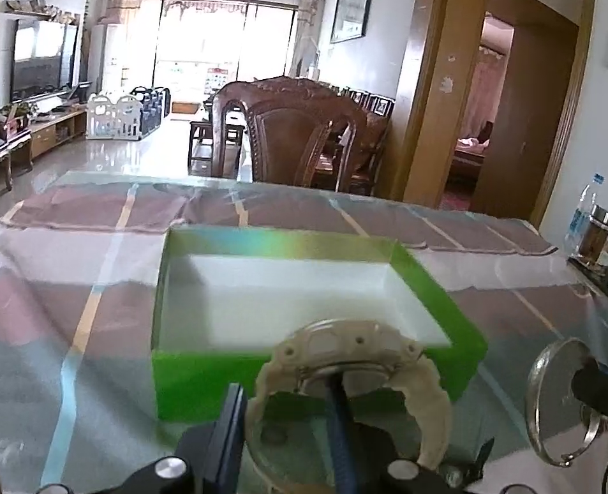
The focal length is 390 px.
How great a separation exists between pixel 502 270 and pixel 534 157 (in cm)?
278.9

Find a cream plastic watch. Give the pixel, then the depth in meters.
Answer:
(351, 376), 0.117 meters

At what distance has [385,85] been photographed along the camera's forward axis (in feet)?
9.73

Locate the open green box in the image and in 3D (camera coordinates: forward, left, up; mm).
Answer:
(199,381), at (246, 70, -90)

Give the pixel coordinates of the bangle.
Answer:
(556,401)

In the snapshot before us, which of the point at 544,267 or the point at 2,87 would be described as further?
the point at 2,87

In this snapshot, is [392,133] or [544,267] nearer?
[544,267]

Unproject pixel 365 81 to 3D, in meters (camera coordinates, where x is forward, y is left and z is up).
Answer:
(3.455, -0.584, 1.574)

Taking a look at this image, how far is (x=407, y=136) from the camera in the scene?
2.34 m

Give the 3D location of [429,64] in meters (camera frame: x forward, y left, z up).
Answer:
(2.125, -0.764, 1.128)

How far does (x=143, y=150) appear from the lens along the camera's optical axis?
3972mm

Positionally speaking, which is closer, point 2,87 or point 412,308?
point 412,308

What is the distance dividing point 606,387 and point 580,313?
1.799 ft

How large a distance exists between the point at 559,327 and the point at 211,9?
19.629 ft

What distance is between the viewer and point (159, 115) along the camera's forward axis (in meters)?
4.96

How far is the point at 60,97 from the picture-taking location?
13.161 ft

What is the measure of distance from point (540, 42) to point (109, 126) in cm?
471.9

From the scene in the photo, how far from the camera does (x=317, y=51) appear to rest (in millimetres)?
5441

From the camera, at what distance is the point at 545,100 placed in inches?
104.67

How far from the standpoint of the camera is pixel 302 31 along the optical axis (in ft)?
17.41
